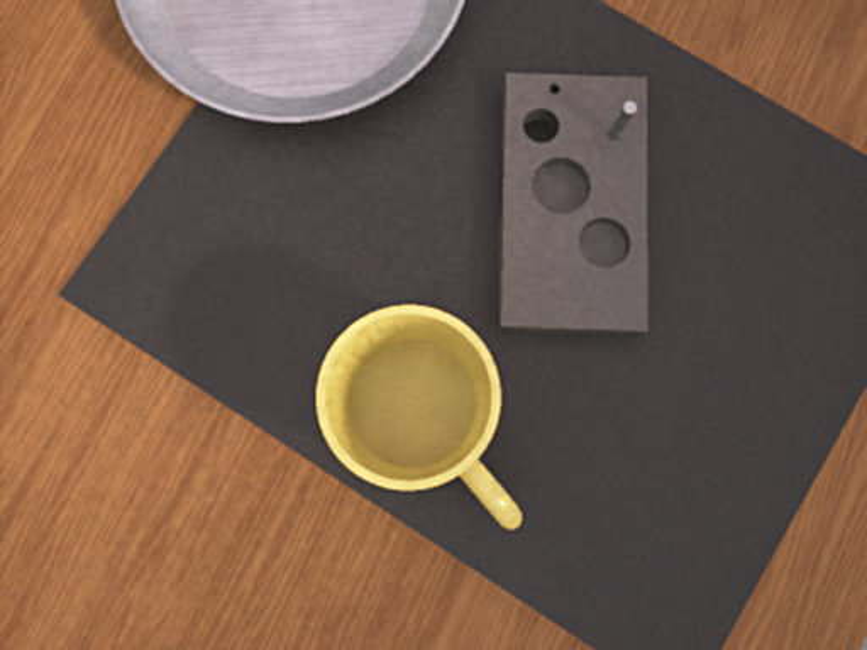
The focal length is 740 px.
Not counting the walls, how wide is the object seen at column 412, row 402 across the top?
2.6 in
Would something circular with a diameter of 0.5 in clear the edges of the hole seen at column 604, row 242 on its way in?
Yes
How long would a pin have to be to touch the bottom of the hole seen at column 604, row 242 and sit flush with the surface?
0.3 in
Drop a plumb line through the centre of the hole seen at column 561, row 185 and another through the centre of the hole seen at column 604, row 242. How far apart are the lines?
1.4 in
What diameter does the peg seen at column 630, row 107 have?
0.2 in
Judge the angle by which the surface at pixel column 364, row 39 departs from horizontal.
0 degrees
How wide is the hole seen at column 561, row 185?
1.1 in
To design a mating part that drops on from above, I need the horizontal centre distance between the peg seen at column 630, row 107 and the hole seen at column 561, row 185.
1.5 in
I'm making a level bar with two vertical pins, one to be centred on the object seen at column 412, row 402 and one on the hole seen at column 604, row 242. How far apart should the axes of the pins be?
4.7 in
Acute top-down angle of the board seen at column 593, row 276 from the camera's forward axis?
1 degree
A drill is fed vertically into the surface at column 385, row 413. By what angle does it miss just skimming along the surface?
90 degrees
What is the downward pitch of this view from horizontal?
82 degrees
